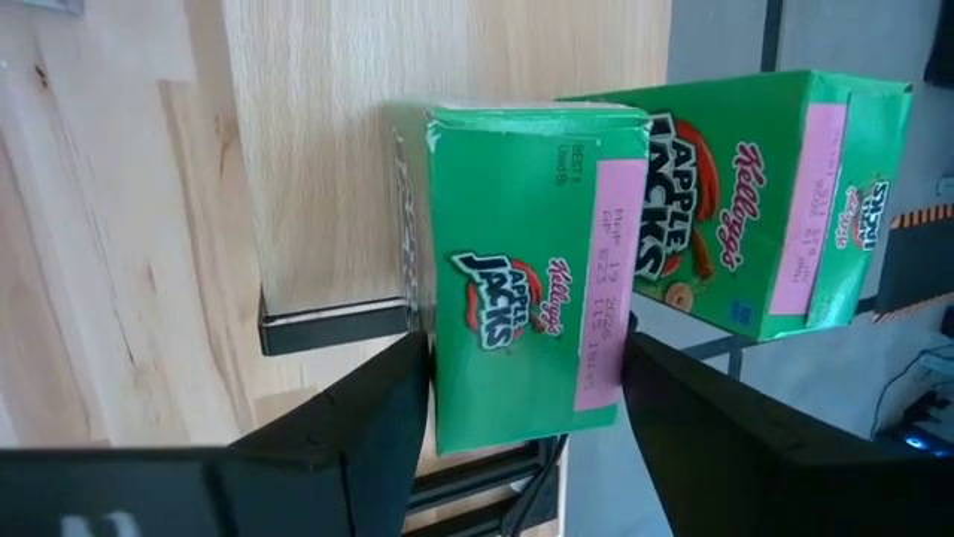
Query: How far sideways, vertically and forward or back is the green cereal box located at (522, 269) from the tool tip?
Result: 0.003 m to the left, 0.024 m up, 0.010 m back.
